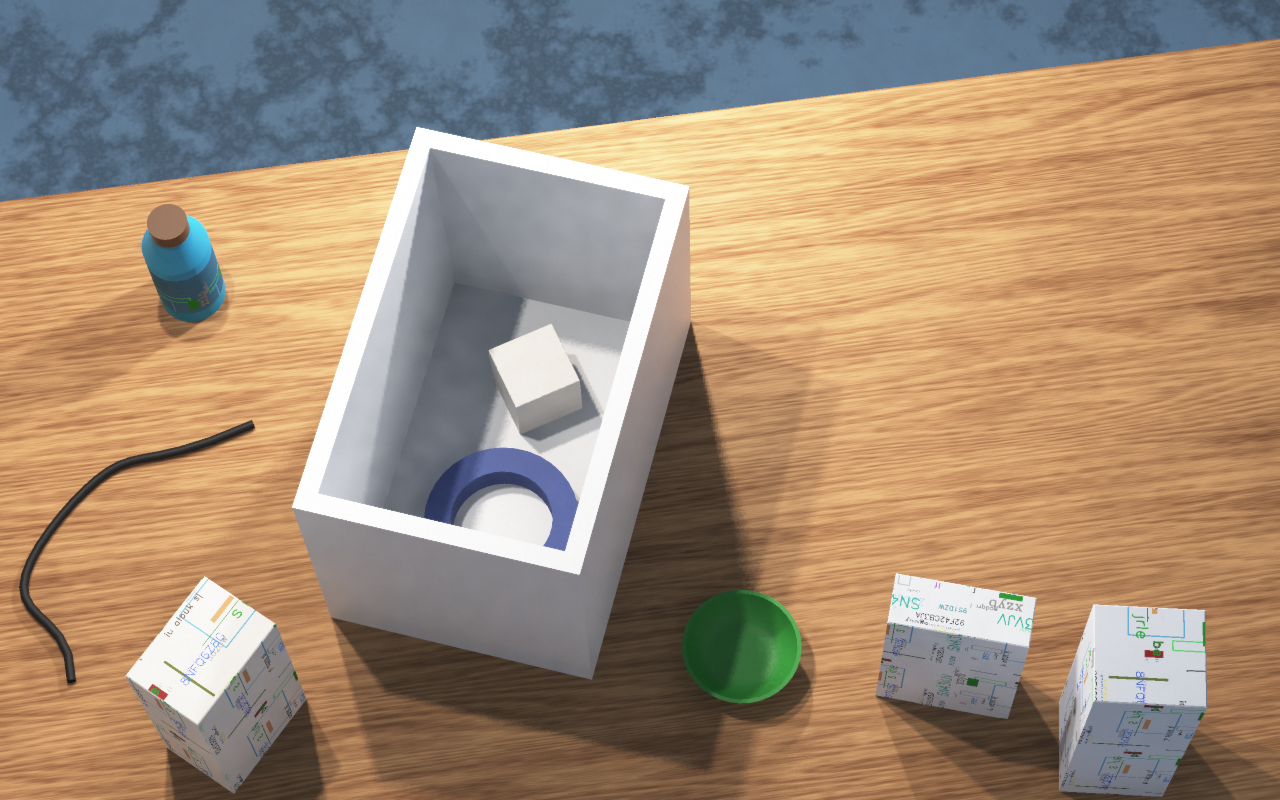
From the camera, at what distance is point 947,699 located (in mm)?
2100

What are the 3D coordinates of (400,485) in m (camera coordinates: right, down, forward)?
(-0.181, 0.064, 2.197)

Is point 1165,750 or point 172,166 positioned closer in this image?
point 1165,750

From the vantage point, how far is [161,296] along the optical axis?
7.338 feet

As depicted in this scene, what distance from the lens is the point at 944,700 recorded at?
2104 mm

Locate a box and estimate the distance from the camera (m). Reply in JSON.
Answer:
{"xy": [1132, 699], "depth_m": 1.902}

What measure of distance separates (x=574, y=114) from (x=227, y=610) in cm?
133.2

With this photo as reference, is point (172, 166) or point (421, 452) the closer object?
point (421, 452)

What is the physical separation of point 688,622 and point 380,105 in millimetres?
1250

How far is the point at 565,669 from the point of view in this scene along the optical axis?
2129 mm

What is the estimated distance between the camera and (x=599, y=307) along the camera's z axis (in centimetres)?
223.9

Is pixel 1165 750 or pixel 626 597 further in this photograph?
pixel 626 597

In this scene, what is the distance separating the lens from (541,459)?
7.144 feet

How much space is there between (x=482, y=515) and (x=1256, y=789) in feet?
1.970

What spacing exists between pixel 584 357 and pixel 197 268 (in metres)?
0.301

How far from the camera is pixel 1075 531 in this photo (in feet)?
7.131

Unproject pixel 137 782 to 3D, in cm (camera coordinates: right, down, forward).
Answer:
(-36.4, 27.7, 211.1)

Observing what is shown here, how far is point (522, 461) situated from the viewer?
85.71 inches
